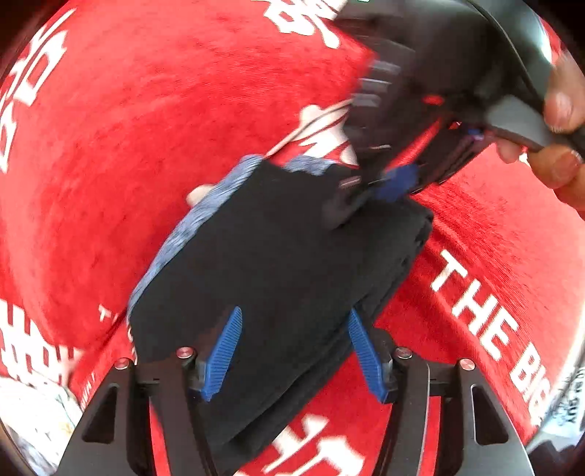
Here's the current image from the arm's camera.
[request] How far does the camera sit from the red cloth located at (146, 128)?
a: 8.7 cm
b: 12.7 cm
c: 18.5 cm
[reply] c: 18.5 cm
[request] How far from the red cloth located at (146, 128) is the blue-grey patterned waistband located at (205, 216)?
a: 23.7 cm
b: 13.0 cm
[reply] b: 13.0 cm
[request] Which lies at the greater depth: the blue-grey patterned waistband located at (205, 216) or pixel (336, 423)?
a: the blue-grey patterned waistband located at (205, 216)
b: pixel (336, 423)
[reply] a: the blue-grey patterned waistband located at (205, 216)
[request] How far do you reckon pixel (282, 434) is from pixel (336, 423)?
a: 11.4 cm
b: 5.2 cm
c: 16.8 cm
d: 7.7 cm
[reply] b: 5.2 cm
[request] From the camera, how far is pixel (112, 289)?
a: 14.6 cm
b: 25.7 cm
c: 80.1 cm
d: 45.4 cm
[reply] b: 25.7 cm
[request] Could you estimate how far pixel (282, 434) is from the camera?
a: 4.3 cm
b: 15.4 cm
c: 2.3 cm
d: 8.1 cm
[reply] b: 15.4 cm
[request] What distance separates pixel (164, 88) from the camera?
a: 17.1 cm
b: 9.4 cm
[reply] a: 17.1 cm
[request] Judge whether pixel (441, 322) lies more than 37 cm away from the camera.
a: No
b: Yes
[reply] a: No
